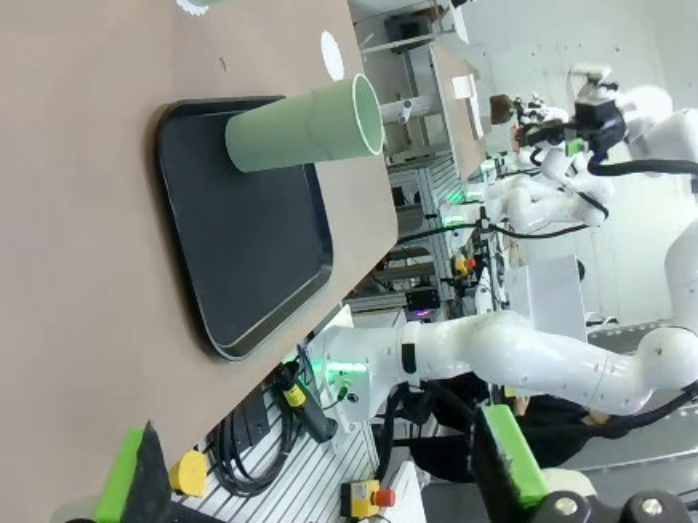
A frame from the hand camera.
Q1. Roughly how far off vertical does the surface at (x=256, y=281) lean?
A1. 89°

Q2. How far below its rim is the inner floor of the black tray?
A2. 1.1 centimetres

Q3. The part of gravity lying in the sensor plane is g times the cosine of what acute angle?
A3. 21°

